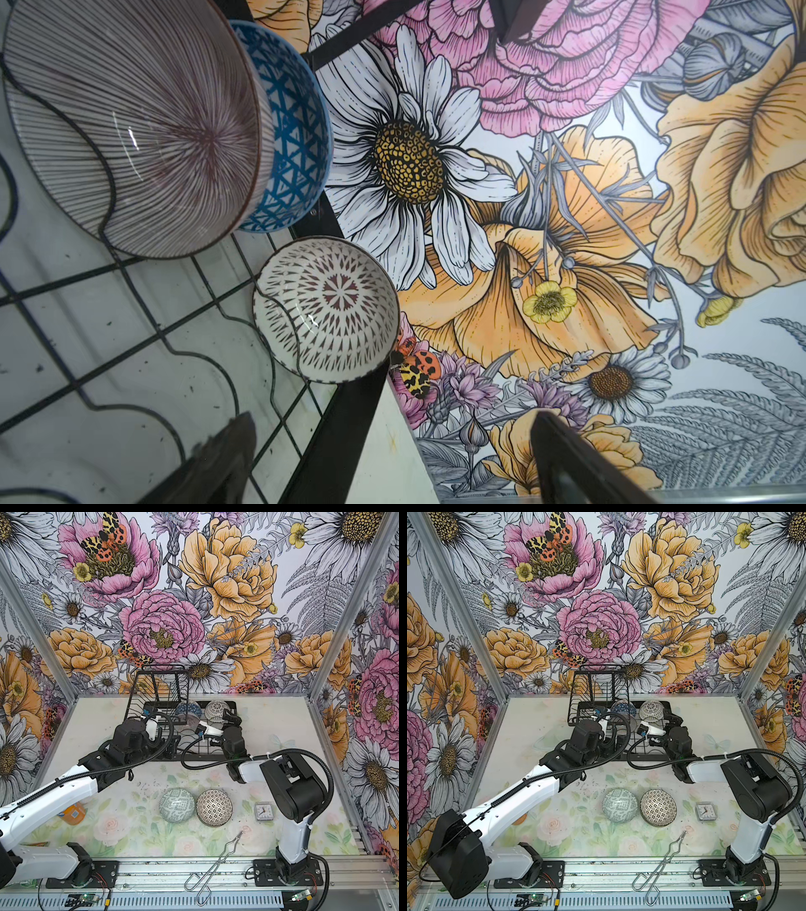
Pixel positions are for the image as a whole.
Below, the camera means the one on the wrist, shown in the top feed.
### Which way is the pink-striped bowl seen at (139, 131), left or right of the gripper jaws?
Left

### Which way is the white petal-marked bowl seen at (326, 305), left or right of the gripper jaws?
Left

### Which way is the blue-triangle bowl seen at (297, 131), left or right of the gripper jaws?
Left

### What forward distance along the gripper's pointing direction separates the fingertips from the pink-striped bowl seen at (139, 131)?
0.111 meters

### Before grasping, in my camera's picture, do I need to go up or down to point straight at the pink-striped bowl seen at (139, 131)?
Up

